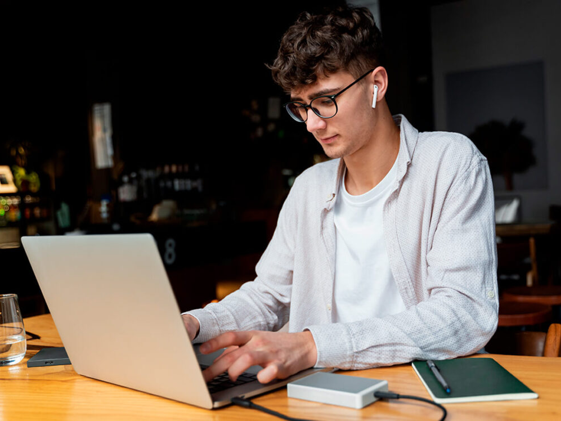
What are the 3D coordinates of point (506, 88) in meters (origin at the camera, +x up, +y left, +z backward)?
(1.53, -2.85, -7.10)

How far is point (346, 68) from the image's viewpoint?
53.5 inches

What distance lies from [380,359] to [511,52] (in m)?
7.05

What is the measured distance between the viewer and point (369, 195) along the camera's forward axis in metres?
1.45

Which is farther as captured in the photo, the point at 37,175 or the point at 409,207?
the point at 37,175

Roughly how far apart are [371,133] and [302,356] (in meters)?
0.69

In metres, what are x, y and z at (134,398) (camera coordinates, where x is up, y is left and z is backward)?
(-0.30, 0.23, -0.90)

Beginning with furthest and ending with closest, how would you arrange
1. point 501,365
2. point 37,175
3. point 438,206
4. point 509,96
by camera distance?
point 509,96 > point 37,175 > point 438,206 > point 501,365

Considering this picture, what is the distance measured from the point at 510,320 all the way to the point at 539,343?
1.23 m

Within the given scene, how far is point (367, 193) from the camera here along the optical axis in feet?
4.77

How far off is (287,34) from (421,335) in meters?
0.84

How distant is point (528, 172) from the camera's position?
6928 mm

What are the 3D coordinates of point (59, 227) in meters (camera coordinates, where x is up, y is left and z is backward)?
(-0.15, 2.06, -5.26)

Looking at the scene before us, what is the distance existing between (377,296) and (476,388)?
0.58 m

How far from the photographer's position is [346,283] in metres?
1.45

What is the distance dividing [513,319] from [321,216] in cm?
139

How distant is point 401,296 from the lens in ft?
4.45

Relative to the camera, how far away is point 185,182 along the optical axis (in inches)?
244

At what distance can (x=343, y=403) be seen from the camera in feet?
2.63

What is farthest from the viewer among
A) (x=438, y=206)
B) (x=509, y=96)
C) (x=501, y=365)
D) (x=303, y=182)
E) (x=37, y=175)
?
(x=509, y=96)

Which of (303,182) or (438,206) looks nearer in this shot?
(438,206)

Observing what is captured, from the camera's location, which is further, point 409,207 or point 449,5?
point 449,5

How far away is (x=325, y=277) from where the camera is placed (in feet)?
4.80
